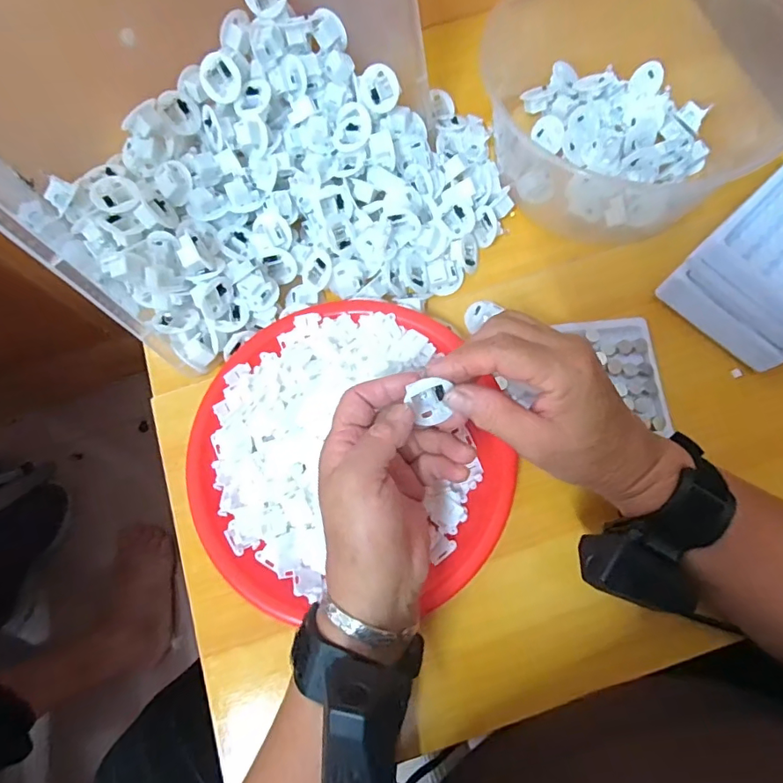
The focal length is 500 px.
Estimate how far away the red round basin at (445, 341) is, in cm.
36.6
